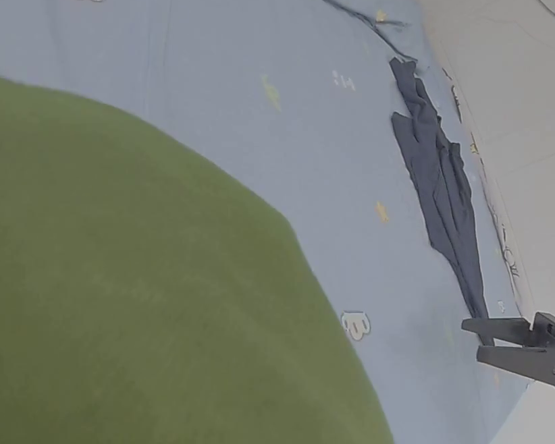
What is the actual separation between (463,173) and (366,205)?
50.2 cm

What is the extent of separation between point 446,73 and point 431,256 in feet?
3.13

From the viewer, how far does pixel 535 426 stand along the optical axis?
807 mm

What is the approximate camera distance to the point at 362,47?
28.21 inches

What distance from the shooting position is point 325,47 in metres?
0.60

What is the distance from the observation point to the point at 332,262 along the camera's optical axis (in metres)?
0.39

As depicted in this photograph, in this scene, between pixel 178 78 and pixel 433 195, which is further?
pixel 433 195

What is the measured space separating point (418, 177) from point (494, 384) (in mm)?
460

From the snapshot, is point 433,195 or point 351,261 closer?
point 351,261

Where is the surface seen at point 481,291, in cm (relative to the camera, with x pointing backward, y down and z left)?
(-65.1, 14.0, -43.3)

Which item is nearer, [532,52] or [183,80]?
[183,80]

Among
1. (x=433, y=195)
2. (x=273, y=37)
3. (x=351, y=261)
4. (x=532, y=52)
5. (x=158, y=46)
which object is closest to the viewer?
(x=158, y=46)

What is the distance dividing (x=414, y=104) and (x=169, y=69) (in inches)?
23.72

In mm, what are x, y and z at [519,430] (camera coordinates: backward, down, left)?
(-847, 691, -801)

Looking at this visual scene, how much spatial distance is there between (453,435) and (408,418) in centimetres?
13.7

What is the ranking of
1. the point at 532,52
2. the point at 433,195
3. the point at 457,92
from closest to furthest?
the point at 433,195, the point at 532,52, the point at 457,92

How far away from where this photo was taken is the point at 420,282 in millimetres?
512

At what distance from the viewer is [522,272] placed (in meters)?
0.90

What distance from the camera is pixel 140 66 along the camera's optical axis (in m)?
0.32

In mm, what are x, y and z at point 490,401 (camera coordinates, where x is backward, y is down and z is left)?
(-533, 344, -409)

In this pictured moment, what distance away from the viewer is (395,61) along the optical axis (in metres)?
0.81

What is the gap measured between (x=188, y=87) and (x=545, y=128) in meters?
1.08

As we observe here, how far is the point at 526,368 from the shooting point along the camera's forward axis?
0.677 feet
